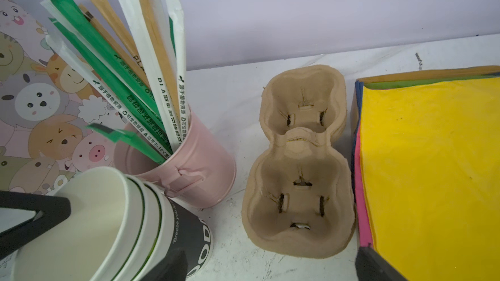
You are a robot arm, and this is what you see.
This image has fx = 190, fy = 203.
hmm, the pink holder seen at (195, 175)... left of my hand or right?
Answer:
Left.
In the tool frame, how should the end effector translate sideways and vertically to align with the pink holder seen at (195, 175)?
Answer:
8.1 cm to the left; 2.9 cm down.
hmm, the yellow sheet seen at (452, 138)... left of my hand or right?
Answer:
Right.
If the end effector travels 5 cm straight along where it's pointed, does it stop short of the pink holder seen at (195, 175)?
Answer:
Yep.
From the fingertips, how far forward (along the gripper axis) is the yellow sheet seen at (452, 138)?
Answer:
11.0 cm.
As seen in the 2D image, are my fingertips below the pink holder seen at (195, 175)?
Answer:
Yep.
